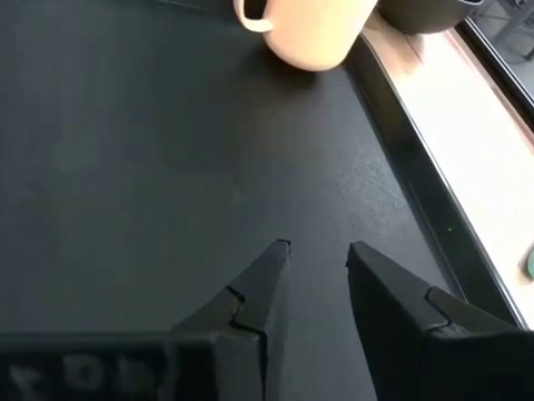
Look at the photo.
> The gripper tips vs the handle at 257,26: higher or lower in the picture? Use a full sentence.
In the picture, the gripper tips appear lower than the handle at 257,26.
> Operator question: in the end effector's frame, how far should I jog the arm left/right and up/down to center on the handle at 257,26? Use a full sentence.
In the gripper frame, pointing the fingers straight at the handle at 257,26 calls for a shift of 3.8 centimeters to the left and 8.3 centimeters up.
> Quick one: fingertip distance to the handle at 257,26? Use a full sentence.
The handle at 257,26 sits 23.4 centimeters from the gripper's fingertips.
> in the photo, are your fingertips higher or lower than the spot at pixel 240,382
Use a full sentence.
In the photo, the fingertips appear higher than the spot at pixel 240,382.
